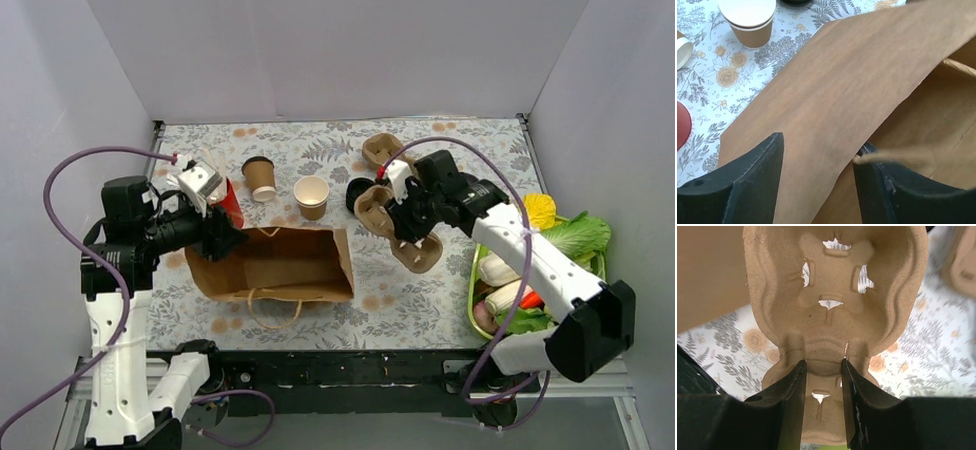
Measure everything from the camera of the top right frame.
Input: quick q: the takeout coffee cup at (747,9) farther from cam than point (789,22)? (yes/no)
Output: no
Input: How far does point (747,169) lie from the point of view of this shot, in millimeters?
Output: 88 millimeters
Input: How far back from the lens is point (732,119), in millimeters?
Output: 432 millimeters
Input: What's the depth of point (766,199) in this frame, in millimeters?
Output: 105 millimeters
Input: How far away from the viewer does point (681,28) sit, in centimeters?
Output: 45.4 centimeters
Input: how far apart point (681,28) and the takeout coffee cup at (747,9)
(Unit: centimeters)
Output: 17.5 centimeters
